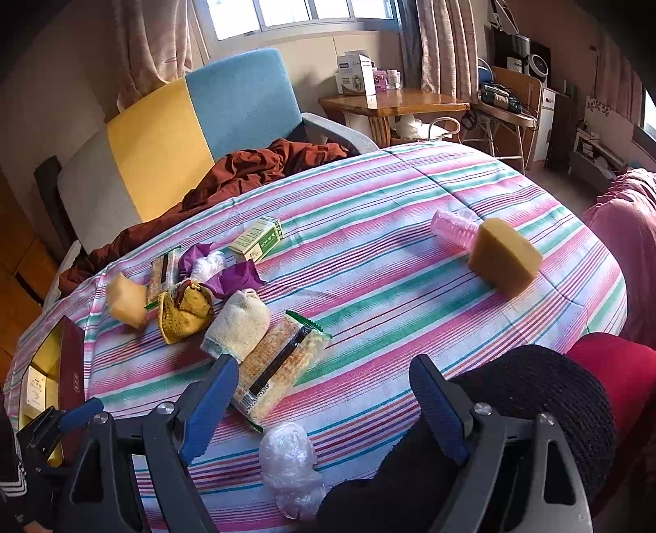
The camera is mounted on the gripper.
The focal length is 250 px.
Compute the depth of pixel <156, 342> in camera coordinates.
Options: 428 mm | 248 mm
248 mm
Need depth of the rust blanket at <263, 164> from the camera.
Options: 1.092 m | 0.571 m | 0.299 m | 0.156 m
0.571 m
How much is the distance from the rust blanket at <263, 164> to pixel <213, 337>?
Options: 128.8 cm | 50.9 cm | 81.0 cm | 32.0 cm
50.9 cm
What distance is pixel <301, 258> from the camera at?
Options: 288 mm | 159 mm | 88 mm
288 mm
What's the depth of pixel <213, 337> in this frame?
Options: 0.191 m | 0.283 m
0.191 m
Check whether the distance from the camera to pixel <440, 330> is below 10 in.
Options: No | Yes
Yes
